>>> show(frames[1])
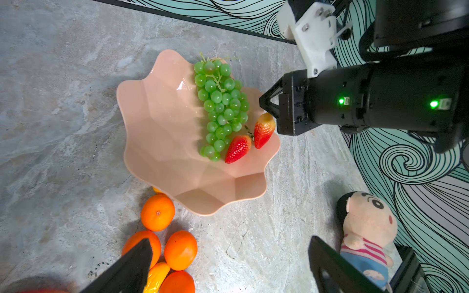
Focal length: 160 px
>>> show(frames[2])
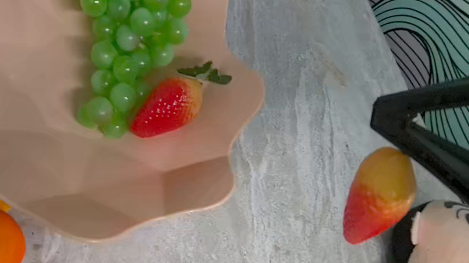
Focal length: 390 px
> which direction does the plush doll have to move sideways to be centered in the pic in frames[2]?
left
